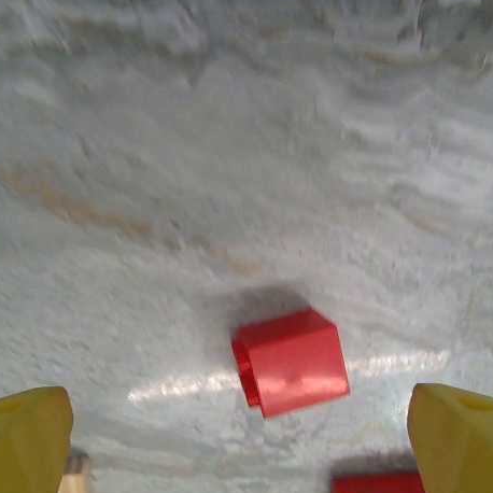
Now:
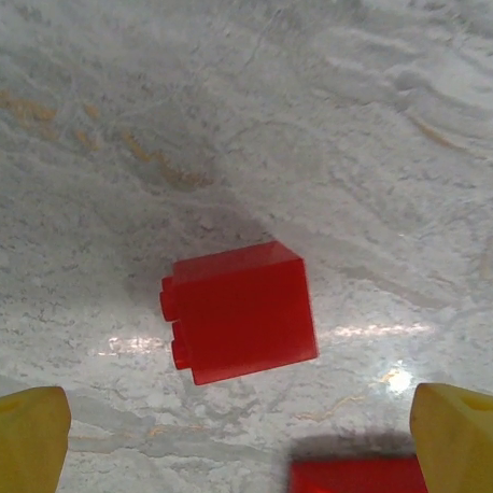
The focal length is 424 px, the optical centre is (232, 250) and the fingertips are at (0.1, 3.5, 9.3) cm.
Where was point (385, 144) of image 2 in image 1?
[387, 232]
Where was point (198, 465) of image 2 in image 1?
[259, 485]
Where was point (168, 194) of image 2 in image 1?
[232, 279]
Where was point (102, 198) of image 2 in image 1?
[185, 284]
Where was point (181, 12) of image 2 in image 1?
[237, 153]
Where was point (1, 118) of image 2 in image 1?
[114, 233]
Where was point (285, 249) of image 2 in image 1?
[320, 315]
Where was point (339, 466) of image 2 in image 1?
[369, 480]
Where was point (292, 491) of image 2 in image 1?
out of view
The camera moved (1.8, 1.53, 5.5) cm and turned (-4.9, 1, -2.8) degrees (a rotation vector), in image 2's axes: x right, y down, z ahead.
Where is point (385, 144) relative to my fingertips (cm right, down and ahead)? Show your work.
Same point in image 1: (387, 232)
Lens distortion: small
With the camera's turn undone = (387, 232) rotated by (4.9, -1, 2.8) degrees = (381, 203)
Shift in y = 203 - 144 = 59 px
Pixels from centre = 203 - 250 = -47 px
Depth = (focal length * move down - pixels from centre * move ahead) / shift = (424 * 1.53 - (-47) * 5.5) / 59 = (648.72 - (-258.5)) / 59 = 907.22 / 59 = 15.4 cm
Right of the camera = (x - centre x) * depth / focal length = (385 - 232) * 15.4 / 424 = 5.6 cm
Down from the camera = (y - centre y) * depth / focal length = (144 - 250) * 15.4 / 424 = -3.9 cm
Offset = (right, down, depth) - fingertips = (5.6, -3.9, 15.4) - (0.1, 3.5, 9.3) = (5.5, -7.4, 6.1) cm
Between the fingers? no
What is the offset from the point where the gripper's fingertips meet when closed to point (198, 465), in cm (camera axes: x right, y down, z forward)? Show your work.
Same point in image 1: (259, 485)
Lens distortion: small
With the camera's turn undone = (259, 485) rotated by (4.9, -1, 2.8) degrees = (240, 440)
Shift in x = 240 - 198 = 42 px
Pixels from centre = 240 - 232 = 8 px
Depth = (focal length * move right - pixels from centre * move ahead) / shift = (424 * 1.8 - 8 * 5.5) / 42 = (763.2 - 44) / 42 = 719.2 / 42 = 17.1 cm
Right of the camera = (x - centre x) * depth / focal length = (198 - 232) * 17.1 / 424 = -1.4 cm
Down from the camera = (y - centre y) * depth / focal length = (465 - 250) * 17.1 / 424 = 8.7 cm
Offset = (right, down, depth) - fingertips = (-1.4, 8.7, 17.1) - (0.1, 3.5, 9.3) = (-1.5, 5.2, 7.8) cm
Between the fingers? no
